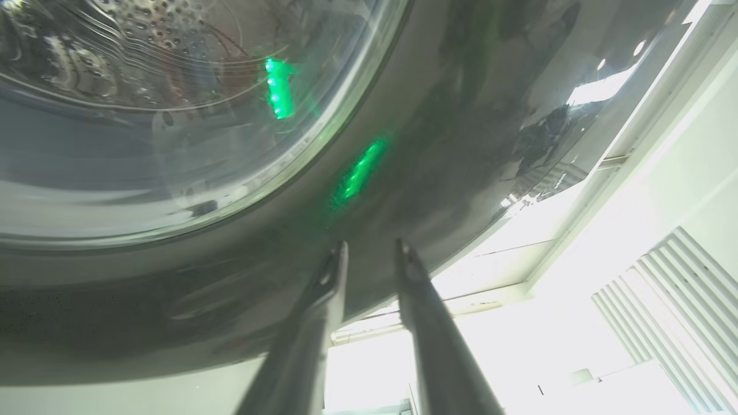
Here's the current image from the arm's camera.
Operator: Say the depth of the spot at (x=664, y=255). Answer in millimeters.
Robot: It's about 1550 millimeters away.
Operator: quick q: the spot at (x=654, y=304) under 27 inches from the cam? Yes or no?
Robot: no
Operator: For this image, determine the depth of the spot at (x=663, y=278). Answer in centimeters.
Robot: About 155.2 centimeters from the camera.
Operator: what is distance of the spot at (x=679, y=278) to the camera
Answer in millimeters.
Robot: 1475 millimeters or so.
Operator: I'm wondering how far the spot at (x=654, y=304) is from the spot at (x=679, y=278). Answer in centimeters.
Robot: It's about 22.3 centimeters.
